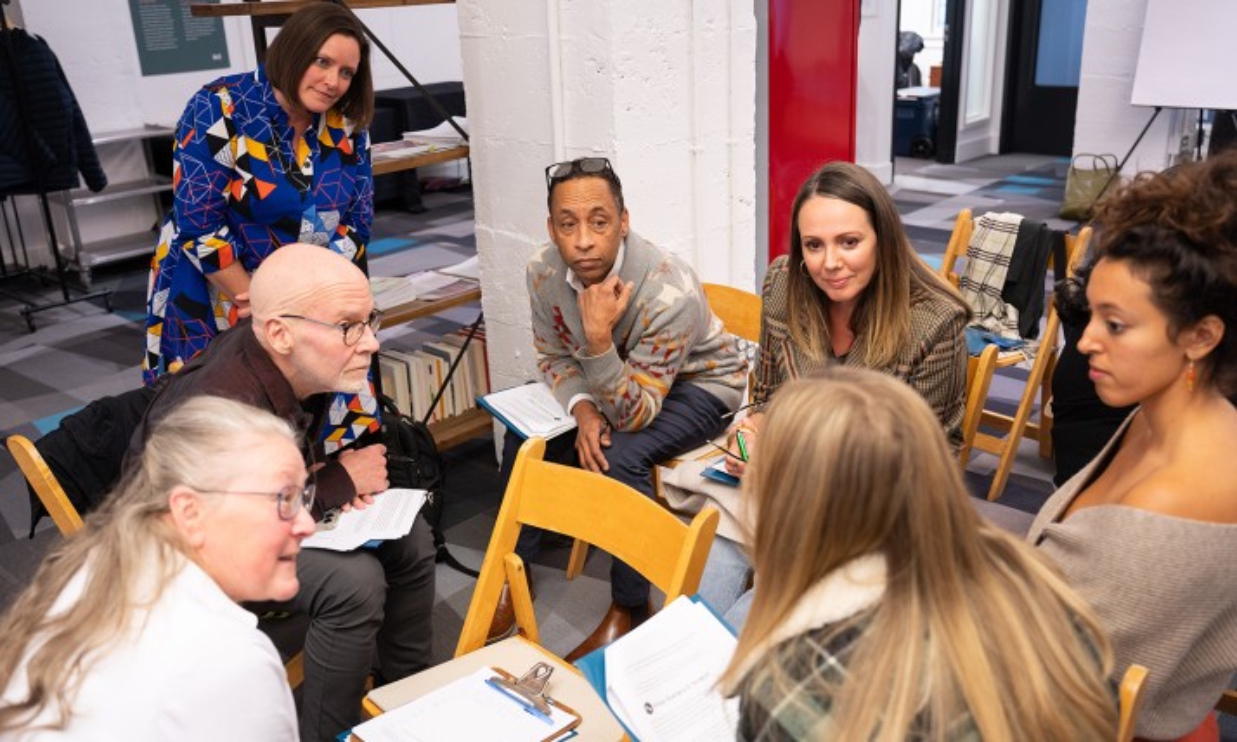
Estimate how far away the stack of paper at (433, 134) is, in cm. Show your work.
Opposite edges: (403, 139), (468, 124)
Physical size parallel to the image plane ≈ 25.2 cm
Size in the image = √((468 − 403)² + (139 − 124)²) = 67 px
Focal length ≈ 1050 px
Depth = focal length × physical size ÷ size in the image = 1050 × 25.2 ÷ 67 = 394.9 cm
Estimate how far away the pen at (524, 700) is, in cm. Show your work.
Opposite edges: (487, 679), (552, 715)
Physical size parallel to the image plane ≈ 13.2 cm
Size in the image = √((552 − 487)² + (715 − 679)²) = 74 px
Depth = focal length × physical size ÷ size in the image = 1050 × 13.2 ÷ 74 = 187.3 cm
